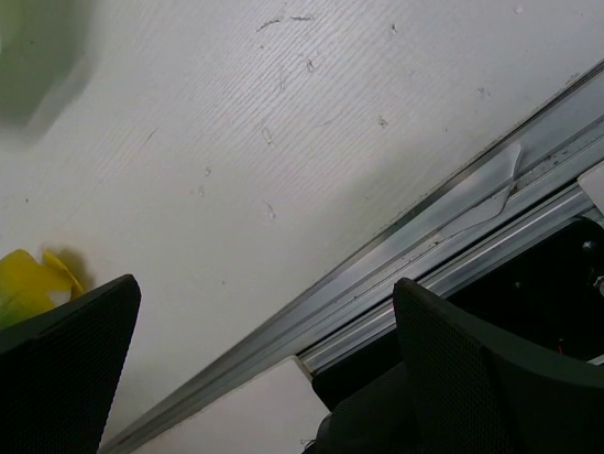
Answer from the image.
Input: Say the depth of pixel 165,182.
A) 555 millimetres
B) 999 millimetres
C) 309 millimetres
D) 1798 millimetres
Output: C
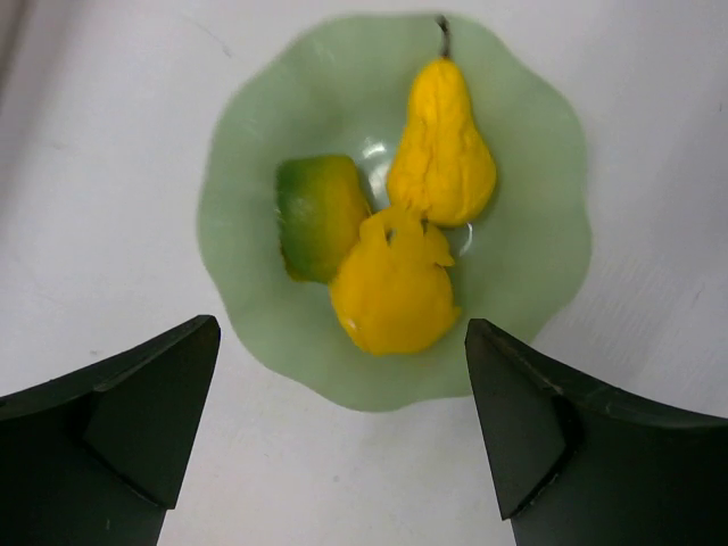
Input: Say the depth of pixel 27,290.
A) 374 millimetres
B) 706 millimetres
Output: A
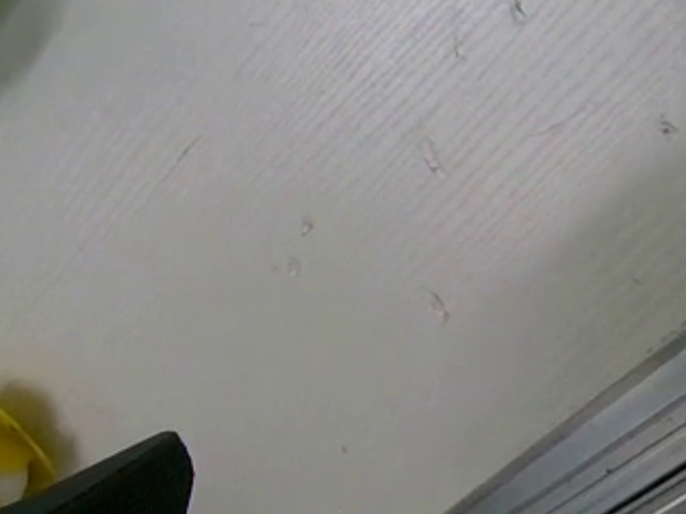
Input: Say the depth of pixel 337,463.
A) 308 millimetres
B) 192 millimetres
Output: A
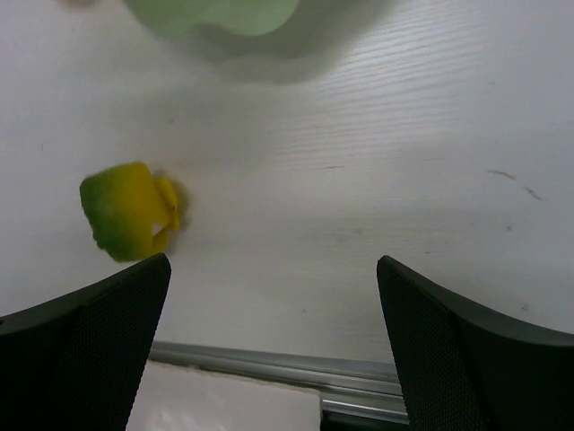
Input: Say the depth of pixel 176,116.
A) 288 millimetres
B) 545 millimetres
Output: A
